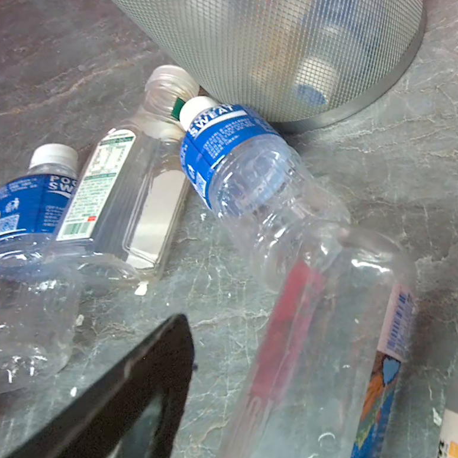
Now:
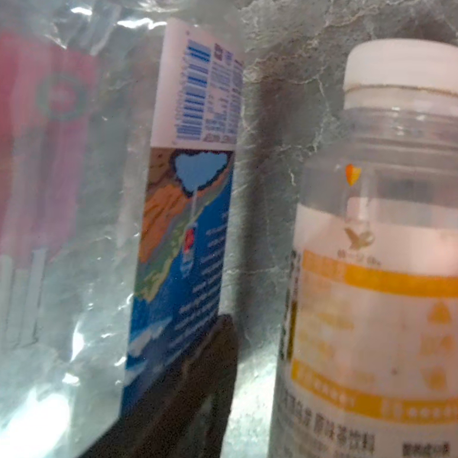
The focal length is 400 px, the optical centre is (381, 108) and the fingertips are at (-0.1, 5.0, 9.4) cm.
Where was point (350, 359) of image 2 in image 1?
out of view
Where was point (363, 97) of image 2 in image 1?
out of view
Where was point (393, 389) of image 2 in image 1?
out of view
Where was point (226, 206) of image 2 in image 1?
[392, 401]
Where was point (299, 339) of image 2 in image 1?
out of view
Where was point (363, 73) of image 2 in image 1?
out of view
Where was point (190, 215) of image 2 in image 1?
[381, 399]
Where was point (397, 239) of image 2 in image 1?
out of view
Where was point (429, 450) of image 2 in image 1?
out of view
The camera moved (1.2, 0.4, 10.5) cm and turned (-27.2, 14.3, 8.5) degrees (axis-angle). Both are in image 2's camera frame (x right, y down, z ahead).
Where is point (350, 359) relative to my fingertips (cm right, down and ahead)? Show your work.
Same point in image 1: out of view, so can't triangulate
Estimated depth ≈ 8.2 cm
Right of the camera ≈ -0.6 cm
Down from the camera ≈ 4.9 cm
Offset = (right, down, depth) - fingertips = (-0.6, 4.9, 8.2) - (-0.1, 5.0, 9.4) = (-0.5, -0.1, -1.2) cm
Would closing now pinch that exact spot? yes
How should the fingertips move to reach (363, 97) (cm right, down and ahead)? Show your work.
Same point in image 1: out of view, so can't triangulate
Estimated depth ≈ 10.4 cm
Right of the camera = (x - centre x) × depth / focal length = (363 - 381) × 10.4 / 400 = -0.5 cm
Down from the camera = (y - centre y) × depth / focal length = (97 - 108) × 10.4 / 400 = -0.3 cm
Offset = (right, down, depth) - fingertips = (-0.5, -0.3, 10.4) - (-0.1, 5.0, 9.4) = (-0.4, -5.3, 1.0) cm
Would closing now pinch that exact spot? no
